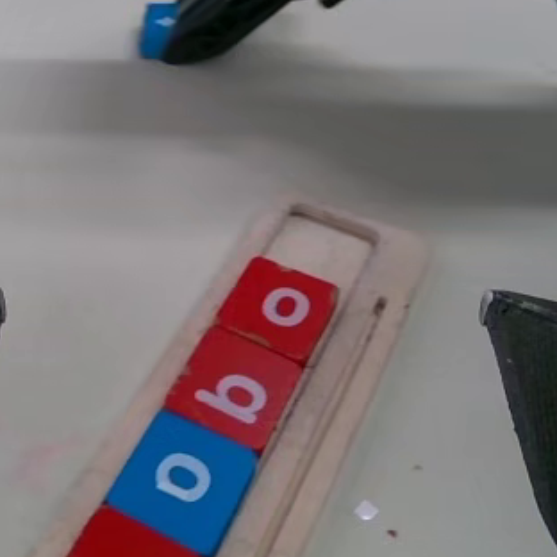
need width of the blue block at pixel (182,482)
The span of the blue block at pixel (182,482) from edge to edge is 3.0cm.

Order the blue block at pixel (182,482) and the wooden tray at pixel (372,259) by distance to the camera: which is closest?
Of the blue block at pixel (182,482) and the wooden tray at pixel (372,259), nearest the camera position is the blue block.

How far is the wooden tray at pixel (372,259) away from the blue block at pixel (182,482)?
The distance from the wooden tray at pixel (372,259) to the blue block at pixel (182,482) is 10.0cm.

